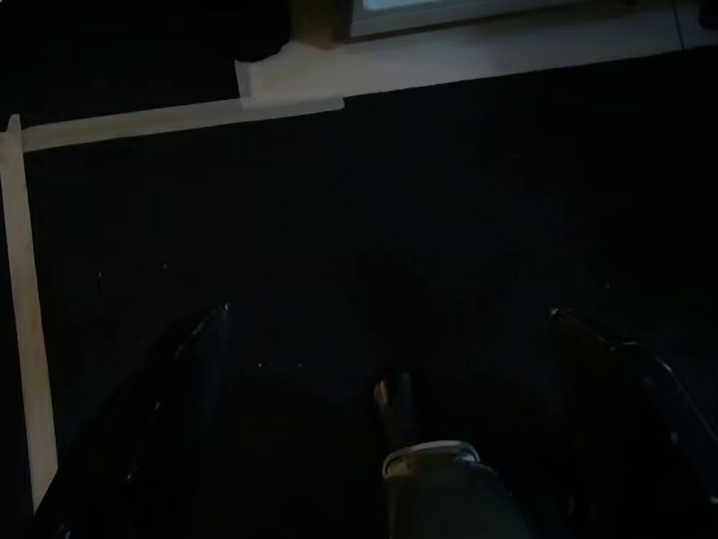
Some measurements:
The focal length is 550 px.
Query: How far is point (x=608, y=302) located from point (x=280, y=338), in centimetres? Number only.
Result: 38.5
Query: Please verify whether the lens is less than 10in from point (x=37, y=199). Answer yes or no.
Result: No
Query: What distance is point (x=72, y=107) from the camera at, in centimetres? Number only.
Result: 61.5
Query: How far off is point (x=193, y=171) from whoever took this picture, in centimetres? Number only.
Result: 62.0
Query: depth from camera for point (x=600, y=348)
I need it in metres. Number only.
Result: 0.090
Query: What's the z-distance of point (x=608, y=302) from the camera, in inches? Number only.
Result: 25.3
